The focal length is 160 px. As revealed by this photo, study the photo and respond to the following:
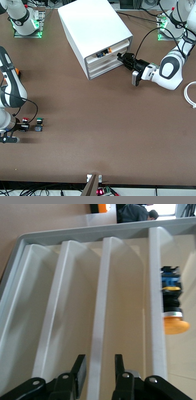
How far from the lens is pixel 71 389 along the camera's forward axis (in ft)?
0.33

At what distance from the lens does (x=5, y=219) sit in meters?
0.25

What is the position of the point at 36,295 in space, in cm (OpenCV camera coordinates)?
(-10.6, -1.2, 28.1)

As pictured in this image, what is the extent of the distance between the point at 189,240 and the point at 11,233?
0.27 meters

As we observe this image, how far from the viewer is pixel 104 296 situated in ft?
0.65

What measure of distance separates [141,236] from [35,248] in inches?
6.72

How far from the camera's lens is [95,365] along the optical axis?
0.17 m

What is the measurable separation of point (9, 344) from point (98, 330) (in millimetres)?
133

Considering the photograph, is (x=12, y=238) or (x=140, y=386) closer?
(x=140, y=386)

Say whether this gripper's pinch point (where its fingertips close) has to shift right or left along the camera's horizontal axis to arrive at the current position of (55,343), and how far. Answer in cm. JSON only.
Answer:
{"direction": "left", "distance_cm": 5.8}

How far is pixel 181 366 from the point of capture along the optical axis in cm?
25.2

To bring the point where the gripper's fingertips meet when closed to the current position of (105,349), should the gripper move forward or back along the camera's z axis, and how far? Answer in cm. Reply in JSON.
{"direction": "forward", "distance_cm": 2.0}

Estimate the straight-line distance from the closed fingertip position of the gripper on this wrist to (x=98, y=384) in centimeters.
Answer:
2.0

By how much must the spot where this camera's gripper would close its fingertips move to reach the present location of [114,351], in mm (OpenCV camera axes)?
(20, 6, 57)

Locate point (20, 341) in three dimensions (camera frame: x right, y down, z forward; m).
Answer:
(-0.115, 0.059, 0.246)

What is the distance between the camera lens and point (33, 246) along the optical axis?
26.6 cm

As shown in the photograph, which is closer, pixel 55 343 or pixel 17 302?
pixel 55 343

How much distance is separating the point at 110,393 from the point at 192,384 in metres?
0.12

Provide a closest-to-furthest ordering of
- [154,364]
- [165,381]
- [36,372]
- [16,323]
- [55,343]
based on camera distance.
[165,381], [154,364], [36,372], [55,343], [16,323]

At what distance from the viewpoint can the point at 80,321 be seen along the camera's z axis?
288 mm

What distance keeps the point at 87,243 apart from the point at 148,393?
0.22 m

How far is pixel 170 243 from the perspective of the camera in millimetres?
223

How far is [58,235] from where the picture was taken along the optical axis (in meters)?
0.25

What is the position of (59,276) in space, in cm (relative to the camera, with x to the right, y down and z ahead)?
(-5.3, -3.5, 22.8)

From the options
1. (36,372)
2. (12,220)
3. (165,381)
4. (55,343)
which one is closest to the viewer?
(165,381)

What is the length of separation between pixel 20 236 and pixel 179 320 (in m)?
0.27
